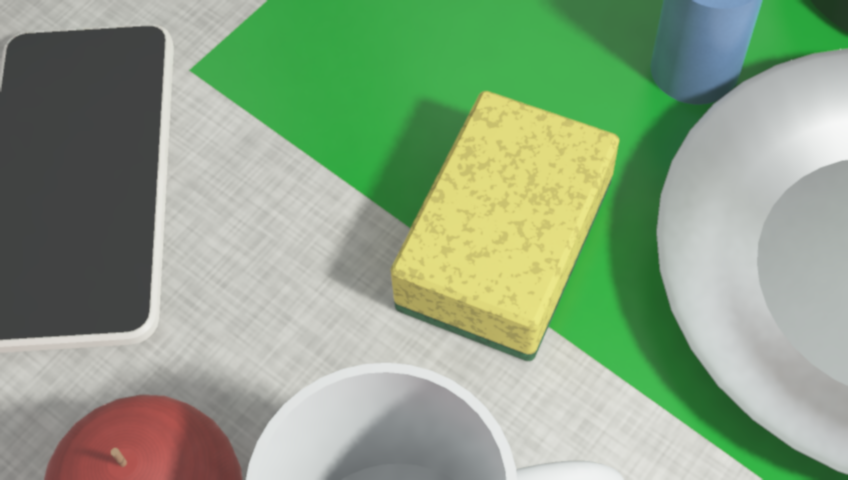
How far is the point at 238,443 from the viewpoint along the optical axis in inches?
18.31

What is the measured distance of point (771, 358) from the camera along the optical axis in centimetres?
46.5

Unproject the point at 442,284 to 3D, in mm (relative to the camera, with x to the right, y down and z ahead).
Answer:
(7, 16, 457)

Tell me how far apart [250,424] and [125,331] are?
0.060m

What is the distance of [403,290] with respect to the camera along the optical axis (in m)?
0.469

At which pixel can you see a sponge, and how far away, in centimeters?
(504,225), 46.8 centimeters

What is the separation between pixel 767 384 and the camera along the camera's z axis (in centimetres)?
45.3

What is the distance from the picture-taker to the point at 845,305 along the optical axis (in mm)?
480

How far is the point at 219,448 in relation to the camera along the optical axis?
1.366 ft

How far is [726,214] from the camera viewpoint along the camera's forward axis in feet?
1.619

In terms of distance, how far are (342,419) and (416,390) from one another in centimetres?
3.1

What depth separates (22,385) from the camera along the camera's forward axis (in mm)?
479

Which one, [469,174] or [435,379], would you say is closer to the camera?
[435,379]

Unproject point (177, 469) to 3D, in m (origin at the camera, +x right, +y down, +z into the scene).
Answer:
(-0.078, 0.072, 0.401)

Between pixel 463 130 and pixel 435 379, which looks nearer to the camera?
pixel 435 379

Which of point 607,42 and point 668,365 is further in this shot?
point 607,42

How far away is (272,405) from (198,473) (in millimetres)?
71

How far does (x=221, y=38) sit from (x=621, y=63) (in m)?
0.174
